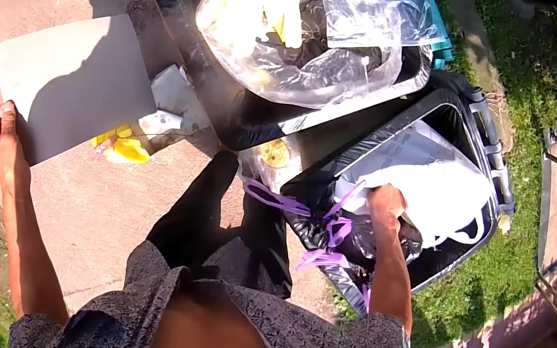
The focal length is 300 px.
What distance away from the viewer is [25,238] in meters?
0.310

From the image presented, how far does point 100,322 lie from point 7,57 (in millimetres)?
443

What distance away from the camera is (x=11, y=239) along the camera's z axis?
0.299m

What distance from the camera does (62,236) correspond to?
1.544 meters

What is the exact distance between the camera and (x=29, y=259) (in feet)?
1.002

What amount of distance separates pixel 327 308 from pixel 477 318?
1.482 meters

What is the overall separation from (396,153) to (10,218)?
715mm

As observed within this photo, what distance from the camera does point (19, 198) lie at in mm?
317

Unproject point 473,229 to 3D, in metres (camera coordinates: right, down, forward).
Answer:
(0.468, 0.119, 0.586)

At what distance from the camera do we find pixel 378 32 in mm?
547

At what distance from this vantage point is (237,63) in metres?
0.564

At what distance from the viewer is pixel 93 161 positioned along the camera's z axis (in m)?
1.371

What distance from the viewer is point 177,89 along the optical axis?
1265mm

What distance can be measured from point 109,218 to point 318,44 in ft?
4.803

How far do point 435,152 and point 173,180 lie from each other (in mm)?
1224

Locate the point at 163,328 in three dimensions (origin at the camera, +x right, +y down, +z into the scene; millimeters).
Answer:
(-114, 158, 258)

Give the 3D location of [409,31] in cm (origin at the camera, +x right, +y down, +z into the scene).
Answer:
(27.9, -29.1, 52.1)
